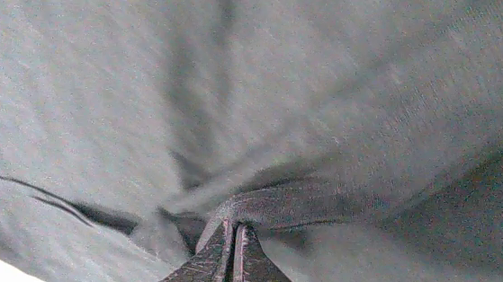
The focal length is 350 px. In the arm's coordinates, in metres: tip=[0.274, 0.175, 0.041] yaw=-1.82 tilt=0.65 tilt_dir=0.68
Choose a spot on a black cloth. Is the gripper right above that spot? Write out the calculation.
Black cloth: at (296, 200)
Going straight down, the gripper lands at: (263, 204)
Offset right in the image ≈ 0.013 m
Offset up in the image ≈ 0.004 m
Image right, in the arm's axes = (cos(yaw), sin(yaw)) = (cos(-1.82), sin(-1.82)) = (-0.247, -0.969)
Image up, in the arm's axes = (-sin(yaw), cos(yaw)) = (0.969, -0.247)
Move = offset right × image right + offset up × image up = 0.013 × (-0.247, -0.969) + 0.004 × (0.969, -0.247) = (0.001, -0.014) m
New position = tip + move = (0.274, 0.175) + (0.001, -0.014) = (0.275, 0.161) m
Length of the move = √(0.001² + (-0.014)²) = 0.014 m
Lined up (within 0.02 m)? 0.014 < 0.02, so yes
